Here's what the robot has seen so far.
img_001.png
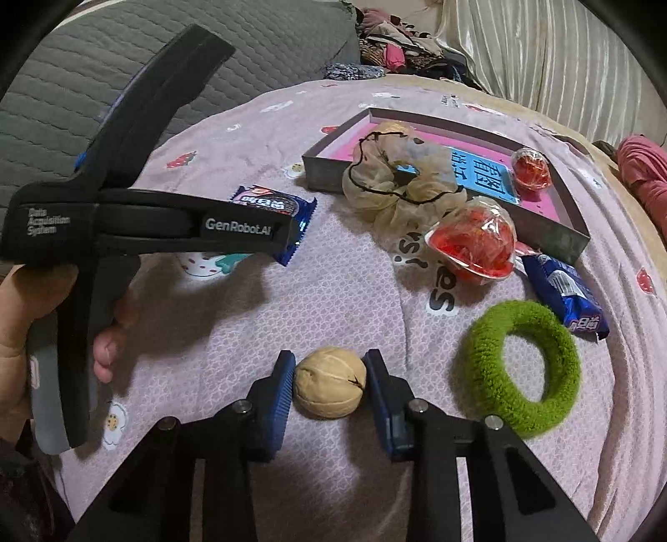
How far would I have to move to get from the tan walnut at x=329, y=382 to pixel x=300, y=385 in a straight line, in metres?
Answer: approx. 0.014 metres
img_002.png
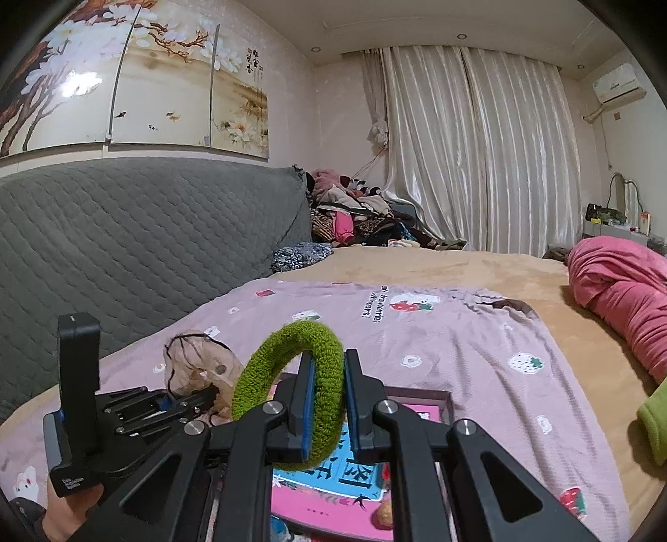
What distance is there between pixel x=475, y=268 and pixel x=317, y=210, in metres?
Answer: approx. 1.213 metres
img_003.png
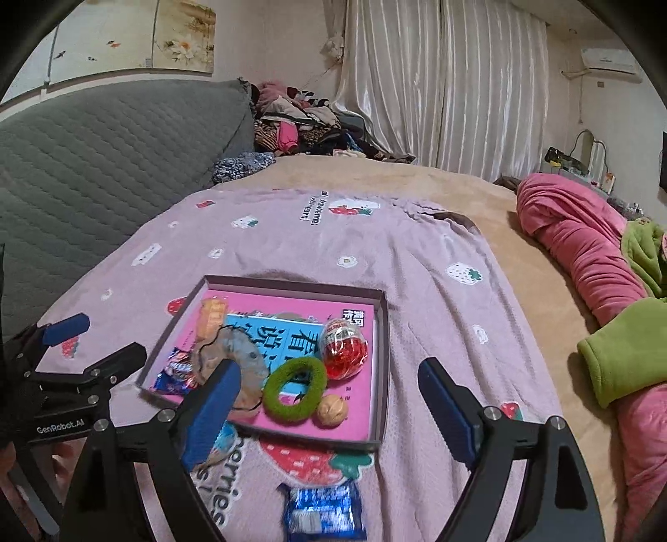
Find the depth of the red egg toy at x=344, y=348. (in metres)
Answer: approx. 0.282 metres
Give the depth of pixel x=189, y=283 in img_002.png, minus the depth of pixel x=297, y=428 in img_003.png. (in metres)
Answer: 0.566 metres
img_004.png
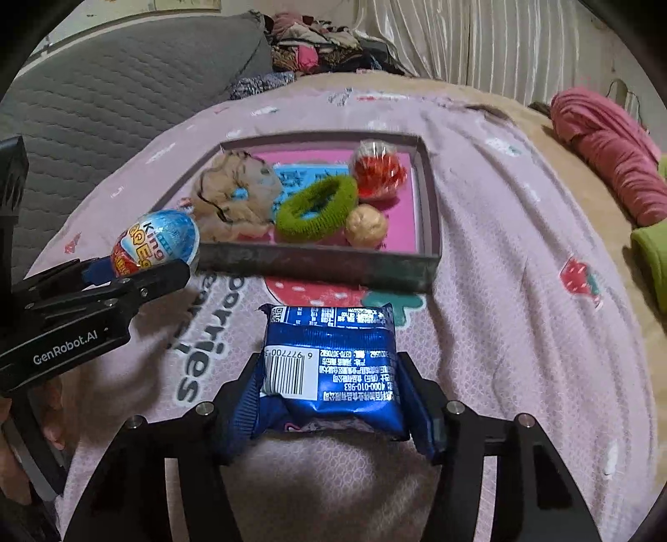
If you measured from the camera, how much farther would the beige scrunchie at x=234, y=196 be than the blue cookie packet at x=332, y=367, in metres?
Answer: approx. 0.113 metres
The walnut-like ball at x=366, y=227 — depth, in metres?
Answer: approx. 0.181 metres
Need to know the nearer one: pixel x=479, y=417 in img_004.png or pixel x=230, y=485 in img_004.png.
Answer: pixel x=479, y=417 in img_004.png
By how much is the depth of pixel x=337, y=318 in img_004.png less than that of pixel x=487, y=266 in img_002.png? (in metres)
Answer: 0.911 metres
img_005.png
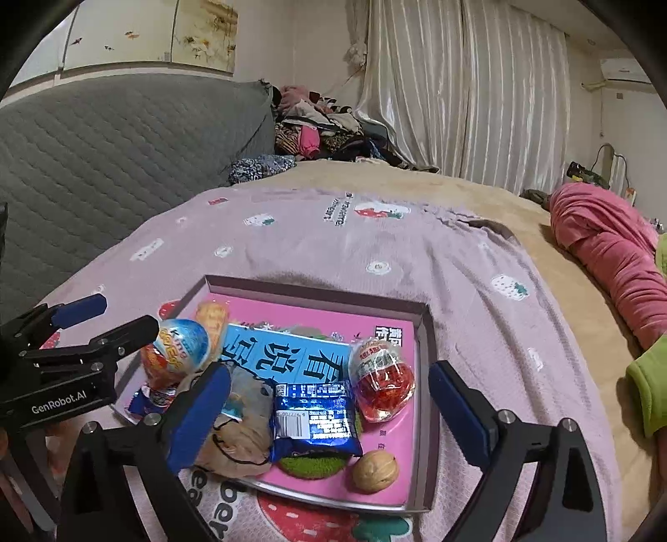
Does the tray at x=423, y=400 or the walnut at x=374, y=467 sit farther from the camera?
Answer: the tray
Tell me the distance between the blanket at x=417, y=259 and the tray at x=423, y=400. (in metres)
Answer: approx. 0.254 metres
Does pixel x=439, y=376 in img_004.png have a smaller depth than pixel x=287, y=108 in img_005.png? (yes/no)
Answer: yes
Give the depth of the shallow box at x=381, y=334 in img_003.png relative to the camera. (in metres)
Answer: approx. 0.342 metres
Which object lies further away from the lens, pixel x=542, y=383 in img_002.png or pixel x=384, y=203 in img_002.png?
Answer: pixel x=384, y=203 in img_002.png
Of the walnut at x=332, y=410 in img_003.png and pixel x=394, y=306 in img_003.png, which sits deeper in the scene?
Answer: pixel x=394, y=306 in img_003.png
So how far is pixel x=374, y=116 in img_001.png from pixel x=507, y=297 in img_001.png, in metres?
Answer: approx. 0.369 metres
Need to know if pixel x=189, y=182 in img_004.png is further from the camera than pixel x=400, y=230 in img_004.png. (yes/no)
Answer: yes
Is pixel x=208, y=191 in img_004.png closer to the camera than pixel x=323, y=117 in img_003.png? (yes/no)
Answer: yes
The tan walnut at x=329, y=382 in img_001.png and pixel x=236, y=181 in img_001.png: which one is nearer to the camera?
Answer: the tan walnut at x=329, y=382 in img_001.png
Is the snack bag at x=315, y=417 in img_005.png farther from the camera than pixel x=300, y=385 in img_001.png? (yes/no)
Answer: yes
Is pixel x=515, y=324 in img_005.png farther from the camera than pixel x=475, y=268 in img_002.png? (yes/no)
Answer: no
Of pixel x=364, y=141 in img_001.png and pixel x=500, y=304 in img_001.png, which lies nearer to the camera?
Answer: pixel x=500, y=304 in img_001.png
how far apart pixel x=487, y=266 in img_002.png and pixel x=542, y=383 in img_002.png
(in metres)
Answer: approx. 0.854 metres
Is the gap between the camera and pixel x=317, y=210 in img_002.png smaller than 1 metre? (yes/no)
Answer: no
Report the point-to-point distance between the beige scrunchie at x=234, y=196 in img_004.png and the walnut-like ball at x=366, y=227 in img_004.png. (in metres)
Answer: approx. 0.125 metres
